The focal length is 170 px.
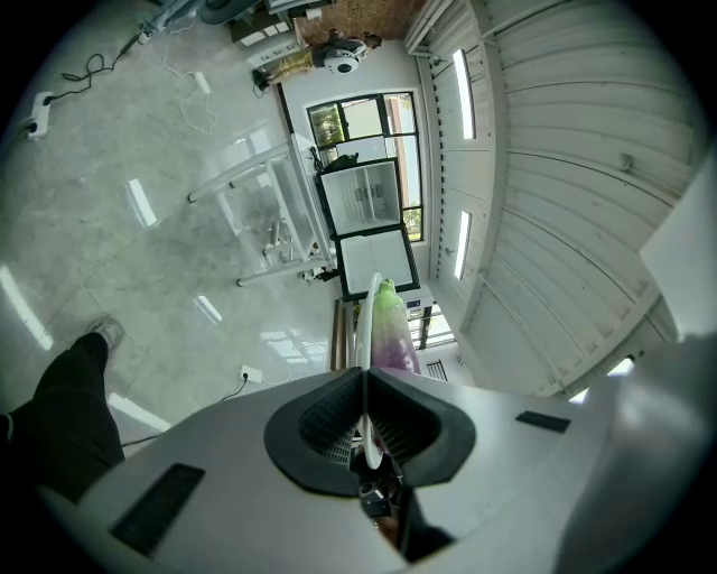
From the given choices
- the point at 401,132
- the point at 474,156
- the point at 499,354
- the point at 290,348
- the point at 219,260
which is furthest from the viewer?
the point at 401,132

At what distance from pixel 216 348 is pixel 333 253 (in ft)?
3.123

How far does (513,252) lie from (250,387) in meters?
3.151

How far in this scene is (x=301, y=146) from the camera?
70.5cm

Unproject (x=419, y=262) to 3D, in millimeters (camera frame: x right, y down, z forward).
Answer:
(1663, -643, 4609)

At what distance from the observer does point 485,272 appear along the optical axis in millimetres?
2427

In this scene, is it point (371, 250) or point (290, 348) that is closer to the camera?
point (371, 250)

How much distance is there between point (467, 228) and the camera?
7.172ft

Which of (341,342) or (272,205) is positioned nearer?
(272,205)

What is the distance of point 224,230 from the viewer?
40.67 inches

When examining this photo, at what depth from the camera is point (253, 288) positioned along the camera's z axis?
4.267 ft

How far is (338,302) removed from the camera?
12.769 ft

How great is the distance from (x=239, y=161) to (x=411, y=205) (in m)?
3.669

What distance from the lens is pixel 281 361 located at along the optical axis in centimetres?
145.6

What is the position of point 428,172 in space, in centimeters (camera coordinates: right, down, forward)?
(148.5, -249.2, 315.6)

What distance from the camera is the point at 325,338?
8.930ft

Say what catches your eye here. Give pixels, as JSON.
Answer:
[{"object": "plate", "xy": [364, 326]}, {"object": "eggplant", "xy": [388, 335]}]

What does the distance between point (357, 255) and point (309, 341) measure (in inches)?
62.97
